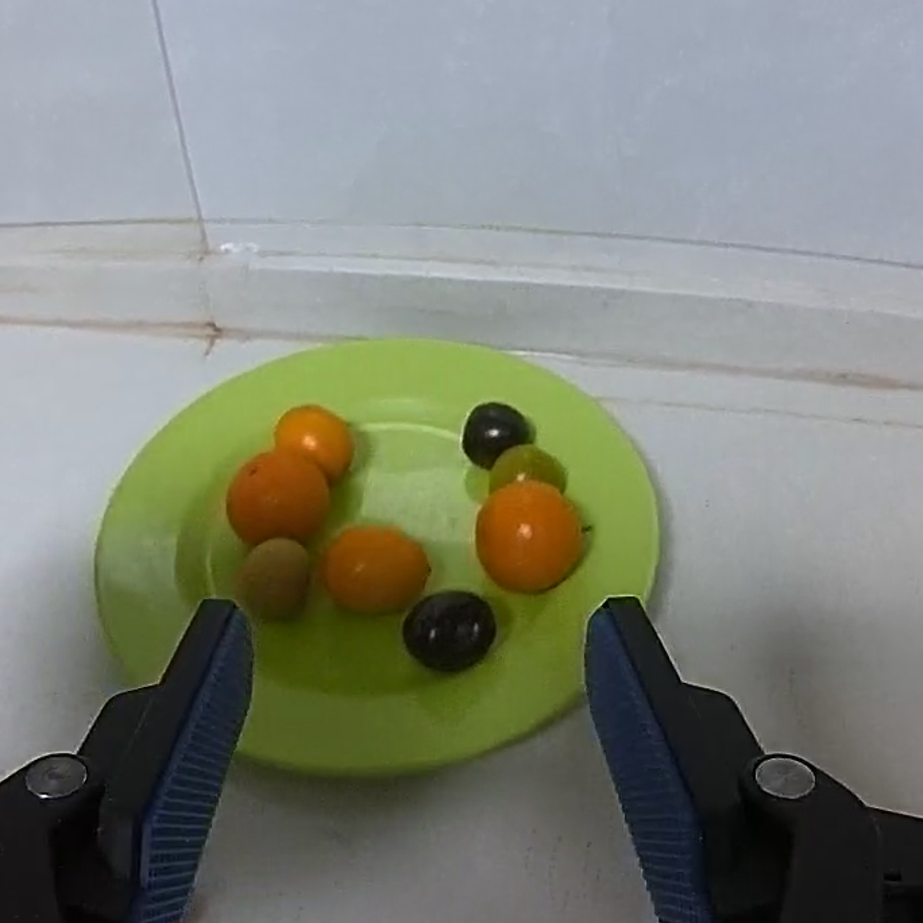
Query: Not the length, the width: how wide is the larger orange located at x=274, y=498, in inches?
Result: 1.6 inches
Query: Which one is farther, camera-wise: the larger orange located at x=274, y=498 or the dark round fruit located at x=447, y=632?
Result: The larger orange
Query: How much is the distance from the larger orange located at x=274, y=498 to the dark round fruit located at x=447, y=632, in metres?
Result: 0.087 metres
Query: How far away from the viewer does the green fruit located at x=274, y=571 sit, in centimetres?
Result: 29.0 centimetres
